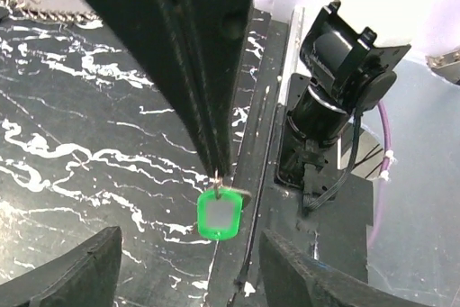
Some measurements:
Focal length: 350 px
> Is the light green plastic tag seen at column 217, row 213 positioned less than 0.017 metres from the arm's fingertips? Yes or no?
no
